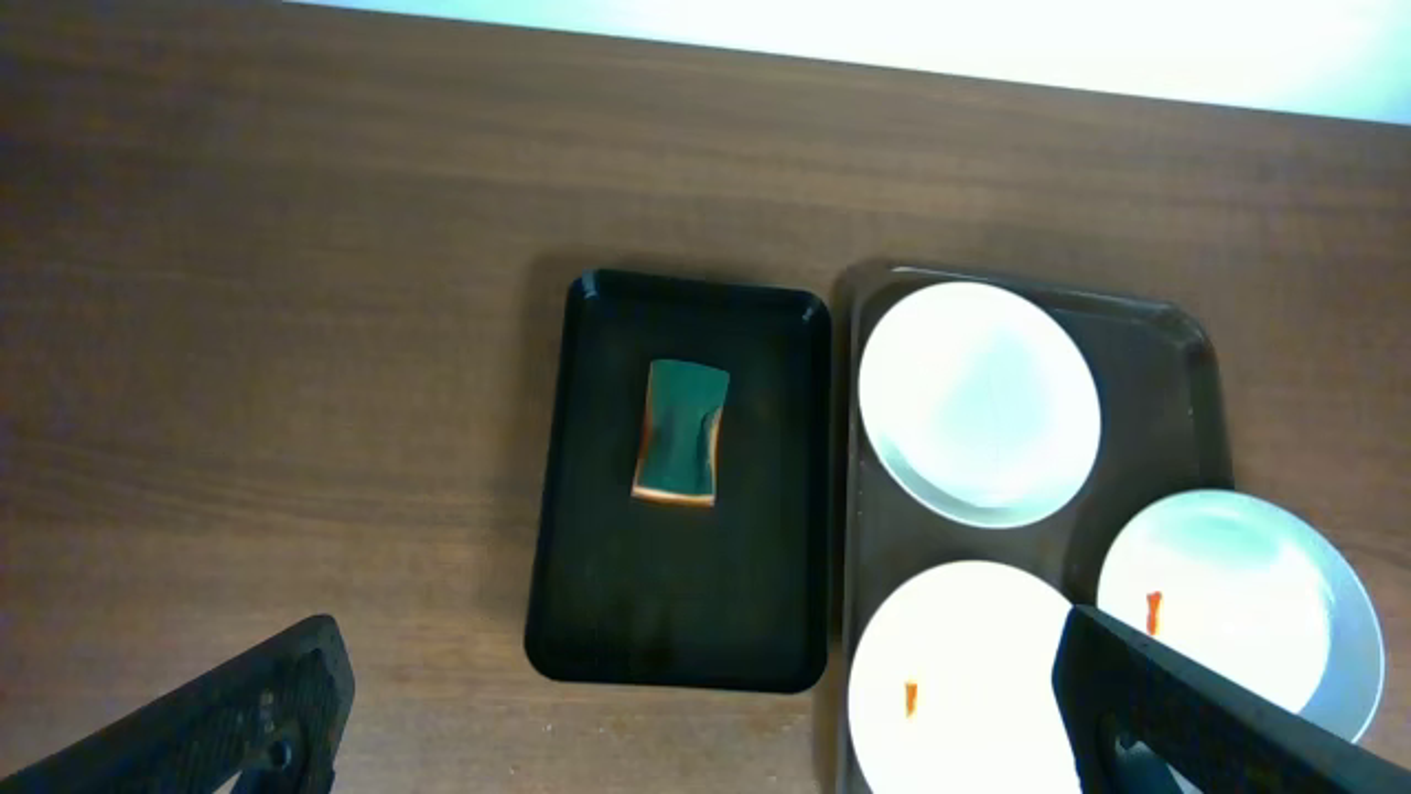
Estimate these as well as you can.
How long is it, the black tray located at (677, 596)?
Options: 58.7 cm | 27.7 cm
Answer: 27.7 cm
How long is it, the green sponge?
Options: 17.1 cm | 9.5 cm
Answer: 9.5 cm
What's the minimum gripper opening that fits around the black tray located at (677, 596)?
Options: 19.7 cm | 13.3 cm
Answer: 19.7 cm
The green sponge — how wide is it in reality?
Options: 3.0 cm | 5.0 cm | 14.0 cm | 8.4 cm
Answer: 5.0 cm
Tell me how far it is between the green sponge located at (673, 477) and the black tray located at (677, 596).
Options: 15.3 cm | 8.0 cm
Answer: 8.0 cm
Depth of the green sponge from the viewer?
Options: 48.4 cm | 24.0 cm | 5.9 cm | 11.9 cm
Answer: 48.4 cm
